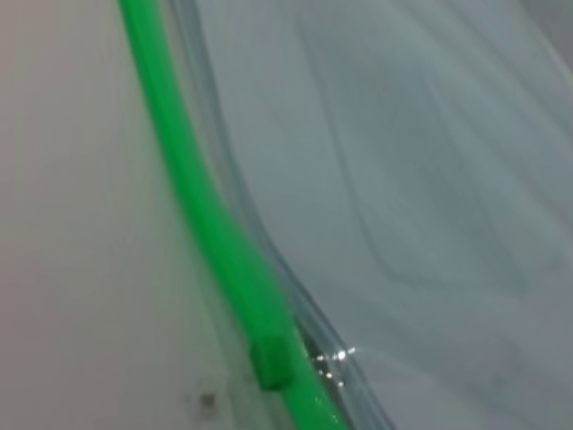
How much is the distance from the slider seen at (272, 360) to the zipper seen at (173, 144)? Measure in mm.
Roughly 65 millimetres.
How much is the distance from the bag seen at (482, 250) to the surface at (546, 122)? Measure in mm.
Roughly 112 millimetres.
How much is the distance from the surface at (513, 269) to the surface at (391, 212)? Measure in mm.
Roughly 55 millimetres.
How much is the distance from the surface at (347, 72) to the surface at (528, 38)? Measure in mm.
Roughly 156 millimetres.
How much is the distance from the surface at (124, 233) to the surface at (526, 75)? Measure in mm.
Roughly 256 millimetres.
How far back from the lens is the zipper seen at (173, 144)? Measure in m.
It's about 0.266 metres away.
